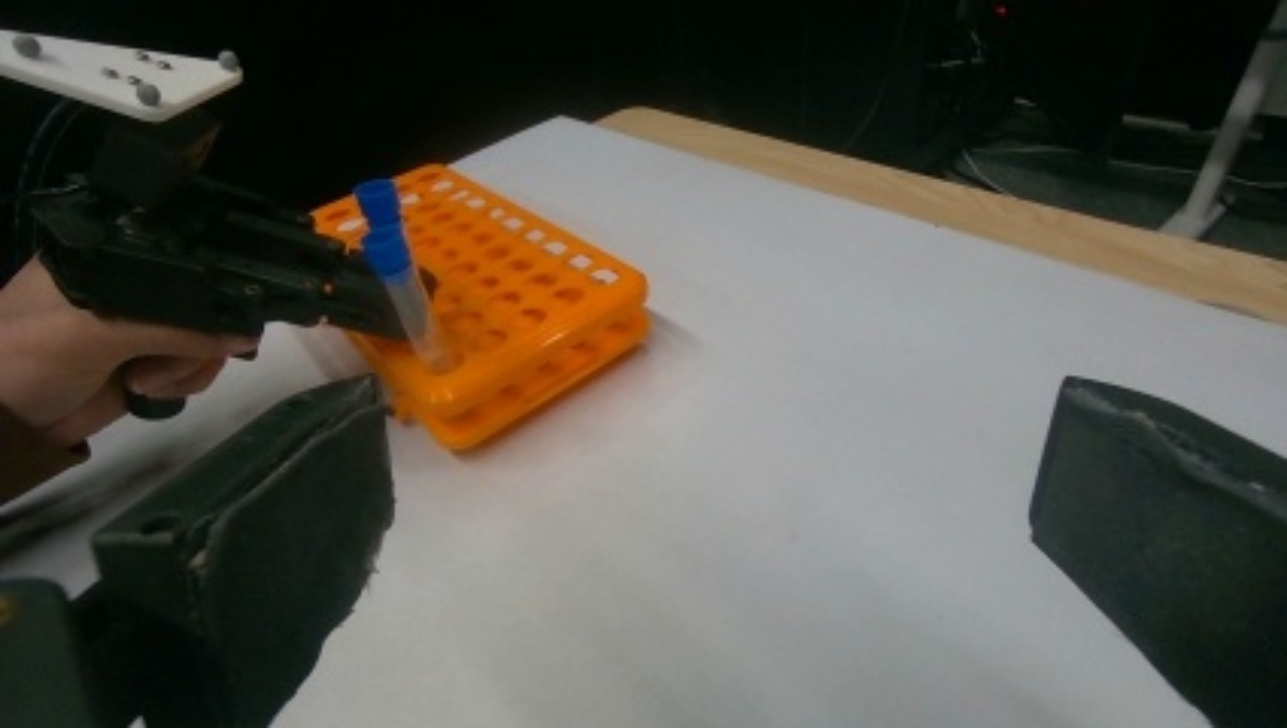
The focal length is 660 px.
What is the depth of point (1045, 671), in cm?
20.7
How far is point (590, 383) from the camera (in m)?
0.344
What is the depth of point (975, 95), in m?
1.746
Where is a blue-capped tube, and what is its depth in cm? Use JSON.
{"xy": [387, 250], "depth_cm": 24.4}
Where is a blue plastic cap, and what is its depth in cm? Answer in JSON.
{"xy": [387, 204], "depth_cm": 25.8}
